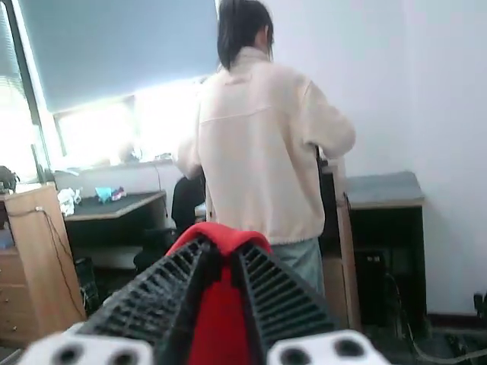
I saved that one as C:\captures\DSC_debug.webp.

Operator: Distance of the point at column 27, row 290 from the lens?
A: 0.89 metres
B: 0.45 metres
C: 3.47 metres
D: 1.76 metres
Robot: D
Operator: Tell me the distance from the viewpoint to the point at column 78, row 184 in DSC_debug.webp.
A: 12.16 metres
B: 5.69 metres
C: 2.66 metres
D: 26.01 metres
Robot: C
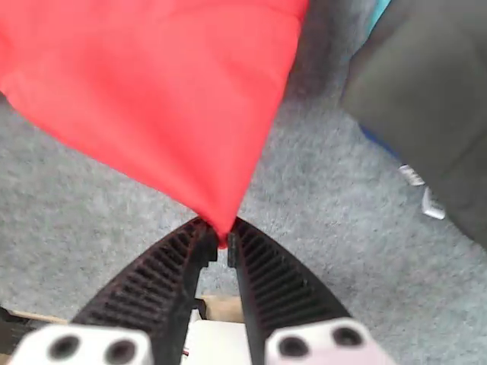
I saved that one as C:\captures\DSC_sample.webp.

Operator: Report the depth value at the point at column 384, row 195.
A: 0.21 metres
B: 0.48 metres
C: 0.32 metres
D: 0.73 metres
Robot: A
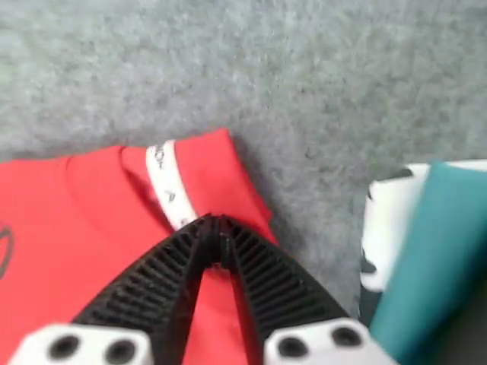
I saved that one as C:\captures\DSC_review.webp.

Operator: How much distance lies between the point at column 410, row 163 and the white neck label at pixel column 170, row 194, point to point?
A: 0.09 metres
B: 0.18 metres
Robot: A
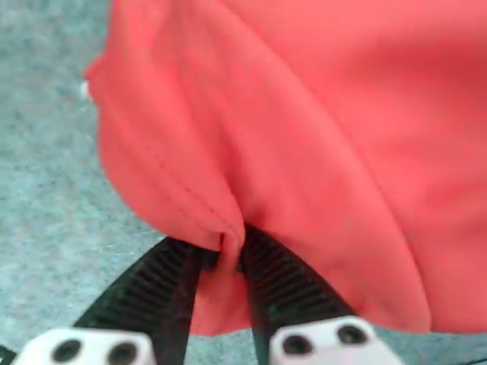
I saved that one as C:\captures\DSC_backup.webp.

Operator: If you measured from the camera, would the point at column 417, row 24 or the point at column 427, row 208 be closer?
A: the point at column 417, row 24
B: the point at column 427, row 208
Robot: A
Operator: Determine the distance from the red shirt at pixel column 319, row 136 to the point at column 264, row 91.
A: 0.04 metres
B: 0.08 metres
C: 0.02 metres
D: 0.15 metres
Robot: C
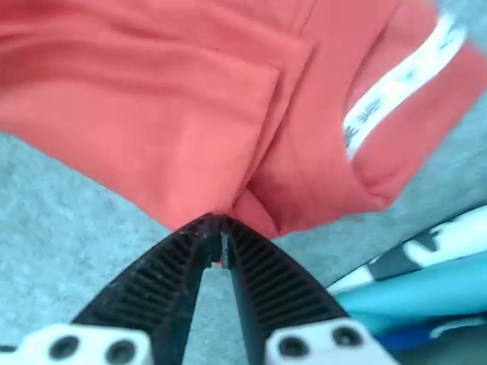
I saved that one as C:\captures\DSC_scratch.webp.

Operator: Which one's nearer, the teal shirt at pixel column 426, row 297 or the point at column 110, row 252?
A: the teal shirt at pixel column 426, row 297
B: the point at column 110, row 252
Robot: A
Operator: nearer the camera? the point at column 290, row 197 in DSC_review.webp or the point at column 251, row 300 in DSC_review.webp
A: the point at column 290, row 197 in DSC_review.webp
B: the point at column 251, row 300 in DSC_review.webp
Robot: B
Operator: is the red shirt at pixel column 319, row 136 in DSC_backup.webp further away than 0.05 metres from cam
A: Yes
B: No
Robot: A
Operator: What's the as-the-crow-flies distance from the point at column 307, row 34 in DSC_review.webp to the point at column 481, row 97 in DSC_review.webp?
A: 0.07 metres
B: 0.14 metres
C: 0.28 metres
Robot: A
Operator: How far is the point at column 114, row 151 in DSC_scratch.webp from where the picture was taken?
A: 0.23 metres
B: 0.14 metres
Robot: B
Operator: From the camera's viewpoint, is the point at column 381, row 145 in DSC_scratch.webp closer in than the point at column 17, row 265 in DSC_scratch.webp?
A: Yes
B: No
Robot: A
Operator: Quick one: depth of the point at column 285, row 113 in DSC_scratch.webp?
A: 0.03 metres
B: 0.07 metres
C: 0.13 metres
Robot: C
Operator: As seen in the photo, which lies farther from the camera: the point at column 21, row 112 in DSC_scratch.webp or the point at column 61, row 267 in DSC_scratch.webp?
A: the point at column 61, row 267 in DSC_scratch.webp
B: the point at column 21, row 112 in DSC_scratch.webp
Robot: A
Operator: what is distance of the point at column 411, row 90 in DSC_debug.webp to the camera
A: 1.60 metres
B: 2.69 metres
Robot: A
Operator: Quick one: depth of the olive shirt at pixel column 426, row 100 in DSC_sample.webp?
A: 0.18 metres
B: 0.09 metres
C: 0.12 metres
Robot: C
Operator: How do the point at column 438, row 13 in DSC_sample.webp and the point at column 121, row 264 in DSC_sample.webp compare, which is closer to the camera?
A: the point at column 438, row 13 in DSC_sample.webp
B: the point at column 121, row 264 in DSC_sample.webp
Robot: A
